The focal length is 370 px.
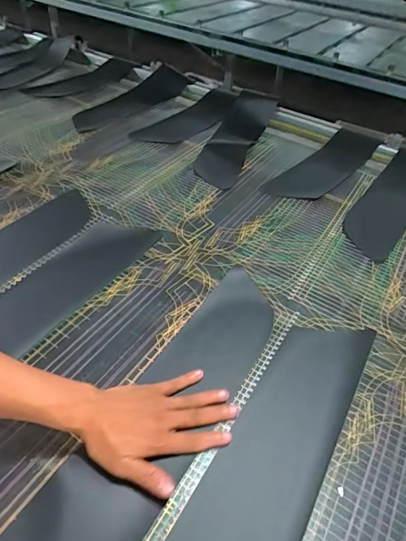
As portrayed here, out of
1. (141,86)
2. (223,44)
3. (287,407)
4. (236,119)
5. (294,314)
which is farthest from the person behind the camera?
(223,44)

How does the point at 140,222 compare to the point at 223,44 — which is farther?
the point at 223,44

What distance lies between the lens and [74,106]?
111.3 cm

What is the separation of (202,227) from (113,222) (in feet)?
0.577

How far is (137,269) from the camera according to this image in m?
0.627

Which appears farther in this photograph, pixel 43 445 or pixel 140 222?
pixel 140 222

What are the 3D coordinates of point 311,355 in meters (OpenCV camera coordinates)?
(0.152, 0.119, 0.514)

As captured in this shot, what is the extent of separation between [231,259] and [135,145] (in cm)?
47.0

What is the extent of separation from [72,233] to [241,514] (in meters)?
0.526

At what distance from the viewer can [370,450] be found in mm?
443

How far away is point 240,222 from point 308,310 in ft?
0.785

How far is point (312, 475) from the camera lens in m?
0.415

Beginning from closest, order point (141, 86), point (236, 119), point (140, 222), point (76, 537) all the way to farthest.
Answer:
point (76, 537) → point (140, 222) → point (236, 119) → point (141, 86)

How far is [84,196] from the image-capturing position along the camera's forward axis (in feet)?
2.556

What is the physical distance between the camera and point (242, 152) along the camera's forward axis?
941 mm

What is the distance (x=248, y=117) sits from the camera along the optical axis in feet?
3.489

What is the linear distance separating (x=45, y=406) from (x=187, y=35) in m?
2.239

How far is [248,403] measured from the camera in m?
0.474

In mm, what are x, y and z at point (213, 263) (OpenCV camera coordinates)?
(19, -13, 657)

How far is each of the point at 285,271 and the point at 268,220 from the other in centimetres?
14.8

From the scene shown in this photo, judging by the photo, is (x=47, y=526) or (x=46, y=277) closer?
(x=47, y=526)

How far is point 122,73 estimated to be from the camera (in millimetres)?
1356

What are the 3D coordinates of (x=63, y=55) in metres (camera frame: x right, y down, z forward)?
(-0.502, -0.777, 1.323)
